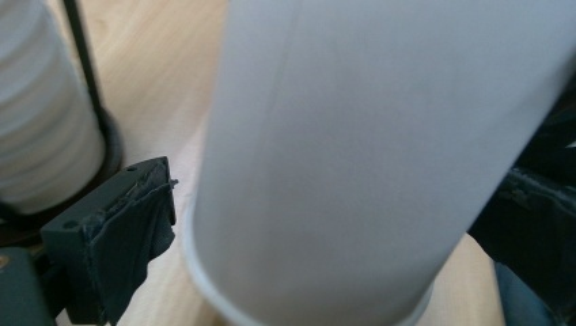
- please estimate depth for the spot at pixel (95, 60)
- approx. 22.6 centimetres
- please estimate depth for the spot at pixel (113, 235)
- approx. 6.3 centimetres
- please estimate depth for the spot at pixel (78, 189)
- approx. 15.7 centimetres
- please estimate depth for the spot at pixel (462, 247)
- approx. 21.9 centimetres
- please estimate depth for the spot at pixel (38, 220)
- approx. 14.6 centimetres
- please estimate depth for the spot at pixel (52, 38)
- approx. 11.4 centimetres
